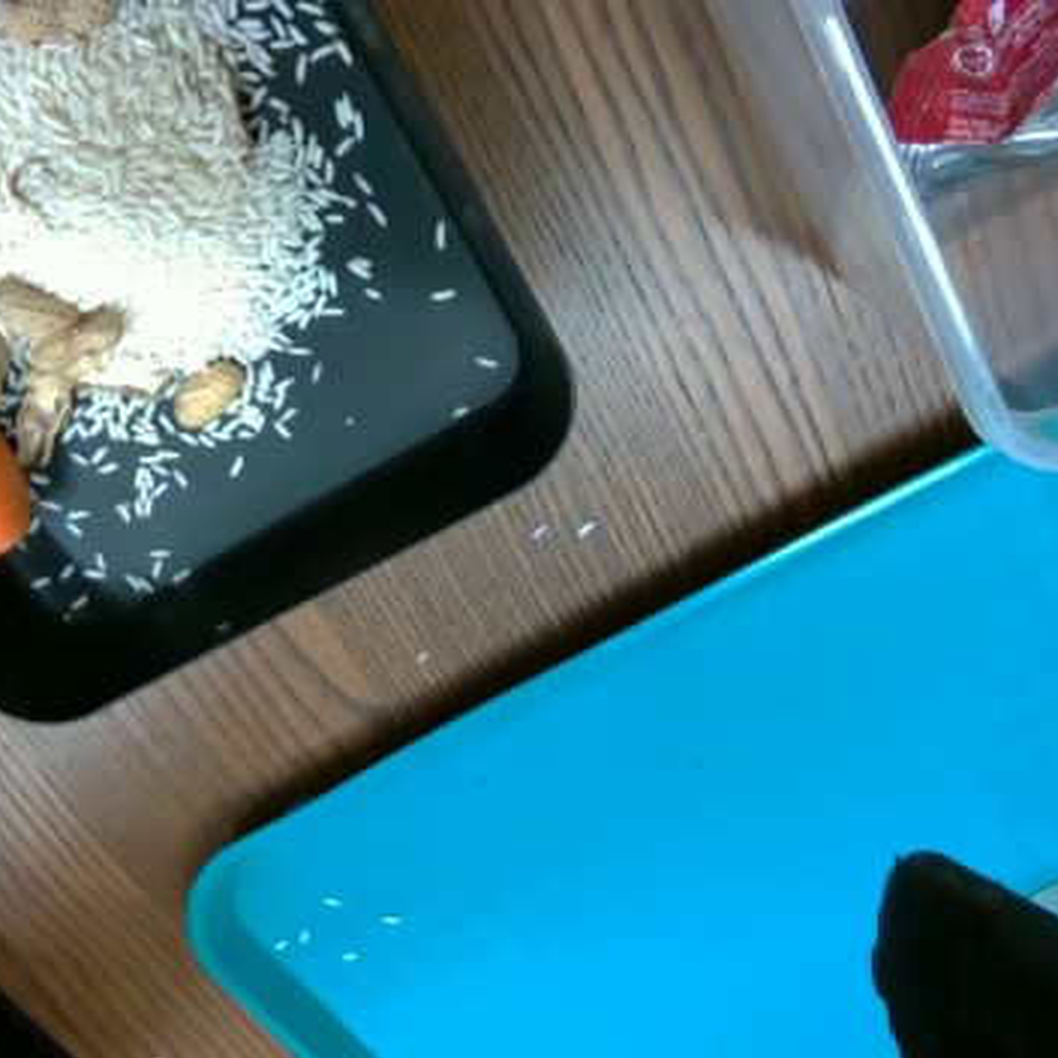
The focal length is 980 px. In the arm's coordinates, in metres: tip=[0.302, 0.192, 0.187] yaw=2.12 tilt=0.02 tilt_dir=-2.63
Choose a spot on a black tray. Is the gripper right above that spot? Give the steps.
Black tray: pixel (425, 431)
Where the gripper would land: (416, 367)
Error right in the picture: about 0.003 m
Error up in the picture: about -0.018 m
Picture right, in the arm's axes = (cos(yaw), sin(yaw)) = (cos(2.12), sin(2.12)) = (-0.522, 0.853)
Picture up, in the arm's axes = (-sin(yaw), cos(yaw)) = (-0.853, -0.522)
Move = error right * picture right + error up * picture up = 0.003 * (-0.522, 0.853) + (-0.018) * (-0.853, -0.522) = (0.014, 0.012) m
New position = tip + move = (0.302, 0.192) + (0.014, 0.012) = (0.316, 0.204) m
Length of the move = sqrt(0.014^2 + 0.012^2) = 0.018 m
Lined up (within 0.02 m)? 0.018 < 0.02, so yes
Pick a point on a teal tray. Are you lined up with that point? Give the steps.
Teal tray: pixel (1032, 677)
Where the gripper would land: (416, 367)
Error right in the picture: about 0.198 m
Error up in the picture: about -0.099 m
Picture right, in the arm's axes = (cos(yaw), sin(yaw)) = (cos(2.12), sin(2.12)) = (-0.522, 0.853)
Picture up, in the arm's axes = (-sin(yaw), cos(yaw)) = (-0.853, -0.522)
Move = error right * picture right + error up * picture up = 0.198 * (-0.522, 0.853) + (-0.099) * (-0.853, -0.522) = (-0.019, 0.221) m
New position = tip + move = (0.302, 0.192) + (-0.019, 0.221) = (0.283, 0.413) m
Length of the move = sqrt((-0.019)^2 + 0.221^2) = 0.222 m
Lined up (within 0.02 m)? 0.222 >= 0.02, so no
